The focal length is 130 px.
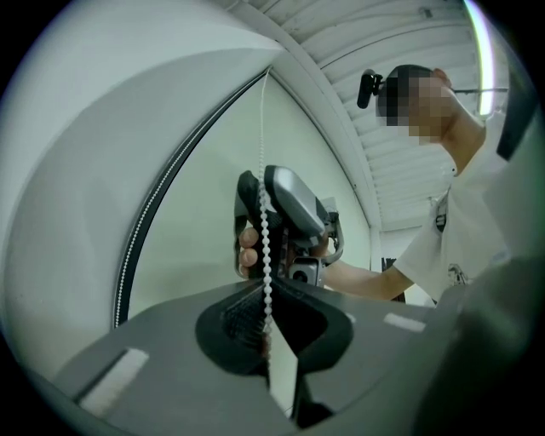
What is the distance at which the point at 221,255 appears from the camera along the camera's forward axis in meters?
0.258

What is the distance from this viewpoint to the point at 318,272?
0.434 feet

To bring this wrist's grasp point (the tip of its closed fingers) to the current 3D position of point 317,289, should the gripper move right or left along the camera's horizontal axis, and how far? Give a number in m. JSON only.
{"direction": "right", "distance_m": 0.024}

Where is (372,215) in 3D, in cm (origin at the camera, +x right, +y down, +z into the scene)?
(209.9, -1.8, 224.9)

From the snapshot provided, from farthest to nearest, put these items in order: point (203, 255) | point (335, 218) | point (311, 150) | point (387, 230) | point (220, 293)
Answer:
1. point (387, 230)
2. point (311, 150)
3. point (203, 255)
4. point (335, 218)
5. point (220, 293)

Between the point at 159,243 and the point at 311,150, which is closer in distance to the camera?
the point at 159,243

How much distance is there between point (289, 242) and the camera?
161 mm

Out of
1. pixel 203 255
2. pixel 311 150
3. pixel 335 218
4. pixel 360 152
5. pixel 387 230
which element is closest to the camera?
pixel 335 218

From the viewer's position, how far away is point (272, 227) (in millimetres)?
163

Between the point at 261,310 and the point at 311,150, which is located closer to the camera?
the point at 261,310

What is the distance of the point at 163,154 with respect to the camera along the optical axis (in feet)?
0.711

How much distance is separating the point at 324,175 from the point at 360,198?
54.44 inches

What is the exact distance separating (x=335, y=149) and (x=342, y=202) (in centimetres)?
56.4

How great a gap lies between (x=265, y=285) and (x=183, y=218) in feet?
0.693

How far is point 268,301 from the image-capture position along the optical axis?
0.300ft

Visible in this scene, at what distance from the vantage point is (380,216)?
2425 millimetres

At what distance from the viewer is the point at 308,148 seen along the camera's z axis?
739 millimetres

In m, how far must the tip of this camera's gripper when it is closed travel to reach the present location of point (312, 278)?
0.043

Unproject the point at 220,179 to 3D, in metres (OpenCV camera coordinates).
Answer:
(-0.121, -0.090, 0.289)

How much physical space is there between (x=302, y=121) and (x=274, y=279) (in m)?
1.052

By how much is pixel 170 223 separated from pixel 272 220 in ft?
0.620

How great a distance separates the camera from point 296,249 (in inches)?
6.26

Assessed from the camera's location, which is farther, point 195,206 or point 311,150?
point 311,150

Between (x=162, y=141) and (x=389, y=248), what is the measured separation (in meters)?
3.932

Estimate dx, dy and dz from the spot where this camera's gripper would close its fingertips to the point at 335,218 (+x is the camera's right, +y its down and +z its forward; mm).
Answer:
(74, -51, 41)

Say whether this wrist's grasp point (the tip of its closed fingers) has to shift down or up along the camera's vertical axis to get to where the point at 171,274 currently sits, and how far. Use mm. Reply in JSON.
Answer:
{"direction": "down", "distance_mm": 49}

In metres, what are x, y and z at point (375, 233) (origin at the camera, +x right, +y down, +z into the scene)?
(2.448, 0.397, 2.494)
